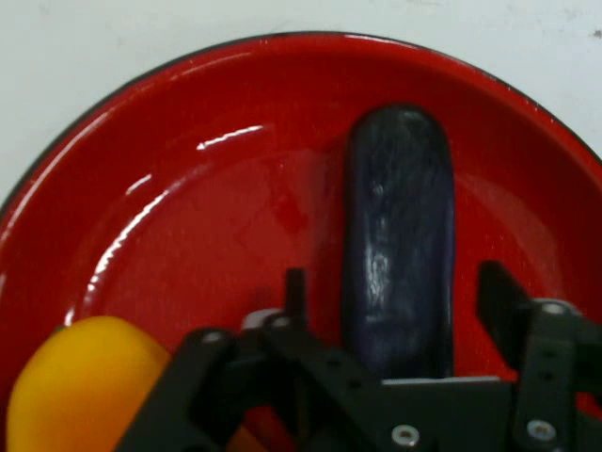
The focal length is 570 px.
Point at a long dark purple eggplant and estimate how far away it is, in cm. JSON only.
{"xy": [398, 245], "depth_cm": 18.1}
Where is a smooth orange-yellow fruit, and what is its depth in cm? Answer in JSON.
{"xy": [80, 386], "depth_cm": 16.0}
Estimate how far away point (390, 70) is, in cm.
21.2
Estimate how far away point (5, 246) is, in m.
0.178
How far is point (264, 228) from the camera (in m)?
0.216
